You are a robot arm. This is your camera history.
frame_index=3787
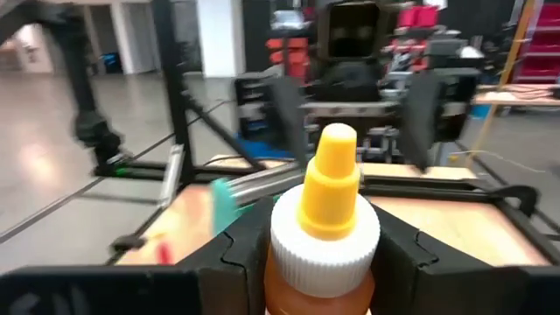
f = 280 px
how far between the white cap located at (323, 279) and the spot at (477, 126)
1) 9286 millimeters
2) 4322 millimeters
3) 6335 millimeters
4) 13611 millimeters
2
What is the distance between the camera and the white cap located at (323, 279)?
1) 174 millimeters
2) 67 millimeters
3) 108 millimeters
2
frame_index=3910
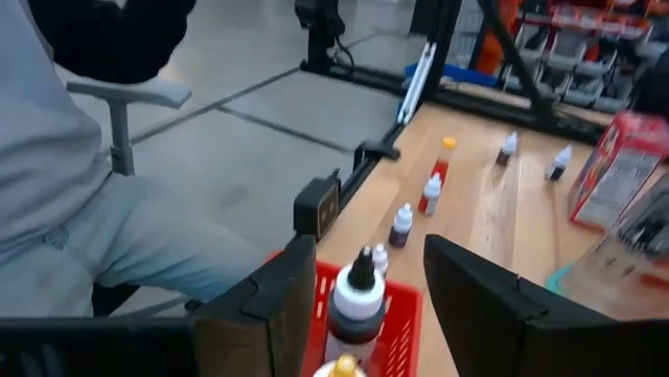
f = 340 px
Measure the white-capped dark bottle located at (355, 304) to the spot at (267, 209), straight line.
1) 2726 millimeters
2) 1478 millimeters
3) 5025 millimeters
2
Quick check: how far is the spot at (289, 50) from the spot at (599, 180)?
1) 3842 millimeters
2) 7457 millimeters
1
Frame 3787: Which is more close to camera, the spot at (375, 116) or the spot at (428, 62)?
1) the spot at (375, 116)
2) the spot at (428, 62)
1
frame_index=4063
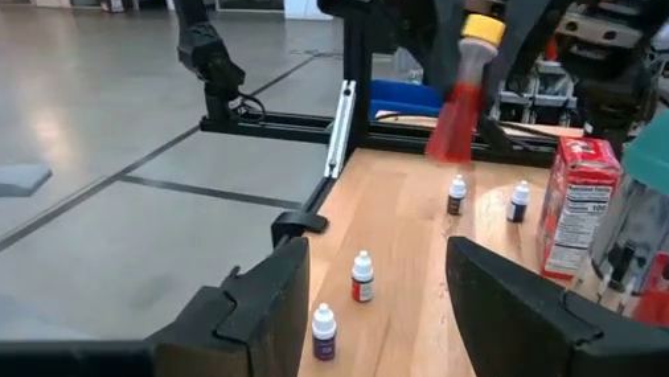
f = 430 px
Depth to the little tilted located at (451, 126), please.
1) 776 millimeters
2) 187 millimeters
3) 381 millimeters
2
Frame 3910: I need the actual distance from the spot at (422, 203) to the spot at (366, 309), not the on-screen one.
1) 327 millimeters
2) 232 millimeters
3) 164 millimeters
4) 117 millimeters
2
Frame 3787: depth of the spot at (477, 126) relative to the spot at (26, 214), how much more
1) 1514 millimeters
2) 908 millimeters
1
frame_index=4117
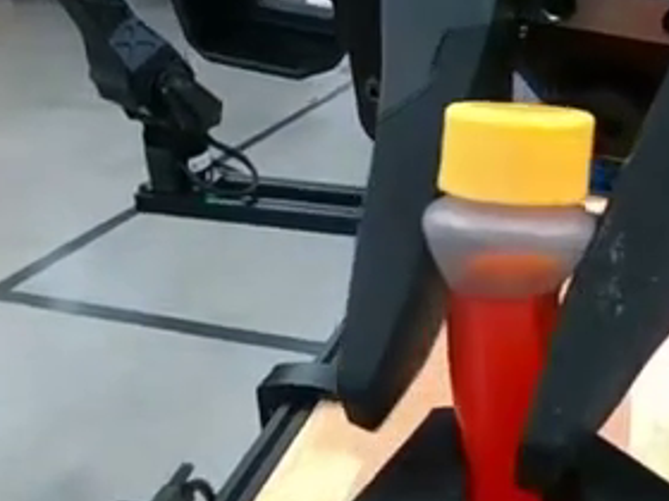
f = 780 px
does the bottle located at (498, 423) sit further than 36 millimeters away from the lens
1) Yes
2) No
1
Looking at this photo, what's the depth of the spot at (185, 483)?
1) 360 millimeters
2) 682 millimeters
1
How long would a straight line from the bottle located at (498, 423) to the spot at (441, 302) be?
17 millimeters
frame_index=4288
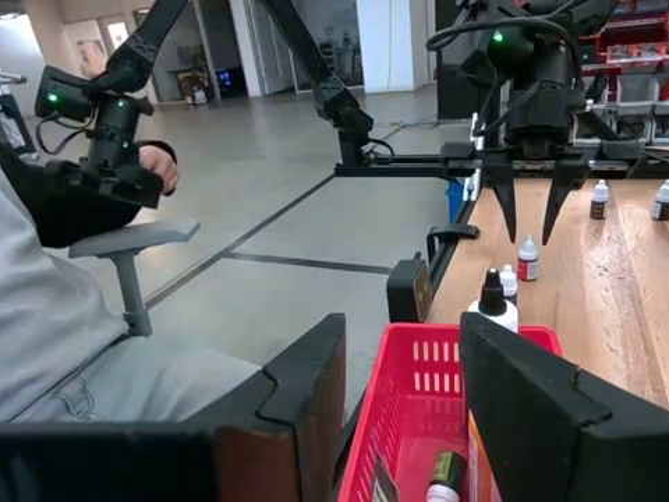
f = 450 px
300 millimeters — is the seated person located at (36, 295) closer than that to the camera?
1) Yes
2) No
2
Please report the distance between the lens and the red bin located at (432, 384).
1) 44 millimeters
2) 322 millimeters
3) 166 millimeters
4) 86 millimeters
2
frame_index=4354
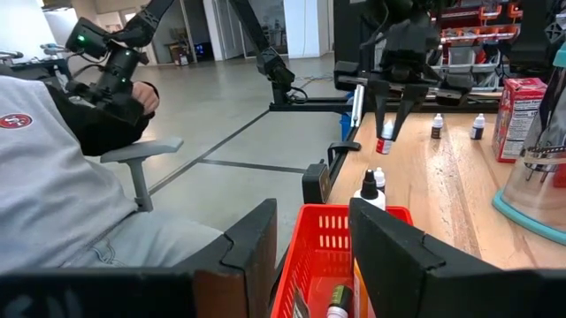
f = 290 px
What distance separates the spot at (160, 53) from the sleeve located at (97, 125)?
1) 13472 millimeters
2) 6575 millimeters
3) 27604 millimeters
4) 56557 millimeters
2
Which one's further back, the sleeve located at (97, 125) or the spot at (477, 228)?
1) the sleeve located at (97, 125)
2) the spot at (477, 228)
1
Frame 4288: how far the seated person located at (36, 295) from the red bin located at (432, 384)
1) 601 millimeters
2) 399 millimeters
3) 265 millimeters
1
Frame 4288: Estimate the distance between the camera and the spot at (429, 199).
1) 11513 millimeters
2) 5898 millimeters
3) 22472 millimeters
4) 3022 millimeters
4
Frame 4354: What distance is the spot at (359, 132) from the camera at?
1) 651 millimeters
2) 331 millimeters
1
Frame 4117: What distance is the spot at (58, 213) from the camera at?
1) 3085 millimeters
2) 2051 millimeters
1
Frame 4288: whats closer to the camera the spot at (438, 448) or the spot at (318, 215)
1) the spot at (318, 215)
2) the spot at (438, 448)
2
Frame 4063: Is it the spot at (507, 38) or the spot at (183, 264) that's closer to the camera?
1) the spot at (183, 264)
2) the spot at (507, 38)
2
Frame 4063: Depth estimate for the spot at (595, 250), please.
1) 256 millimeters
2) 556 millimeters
1
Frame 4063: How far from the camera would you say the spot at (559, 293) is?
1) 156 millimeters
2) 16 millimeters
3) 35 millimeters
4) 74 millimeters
4
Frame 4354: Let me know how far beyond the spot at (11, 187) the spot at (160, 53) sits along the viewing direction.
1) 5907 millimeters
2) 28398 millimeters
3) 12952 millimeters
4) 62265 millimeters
1
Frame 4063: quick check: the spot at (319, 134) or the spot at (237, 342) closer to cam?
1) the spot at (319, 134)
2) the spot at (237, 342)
2
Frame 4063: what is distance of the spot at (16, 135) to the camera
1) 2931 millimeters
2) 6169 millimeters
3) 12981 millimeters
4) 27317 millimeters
1
